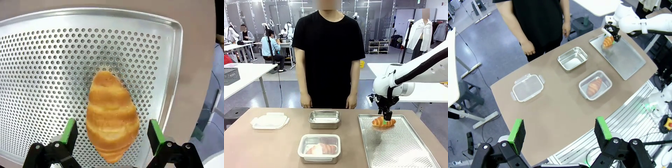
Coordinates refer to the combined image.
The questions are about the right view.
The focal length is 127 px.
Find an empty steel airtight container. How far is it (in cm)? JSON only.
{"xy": [573, 58], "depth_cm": 87.7}
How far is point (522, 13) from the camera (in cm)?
65.4
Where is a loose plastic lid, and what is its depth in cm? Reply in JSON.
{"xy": [528, 91], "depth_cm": 78.0}
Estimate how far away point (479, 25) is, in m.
2.37
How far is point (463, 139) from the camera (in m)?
1.42
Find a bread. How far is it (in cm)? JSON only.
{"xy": [607, 42], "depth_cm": 88.7}
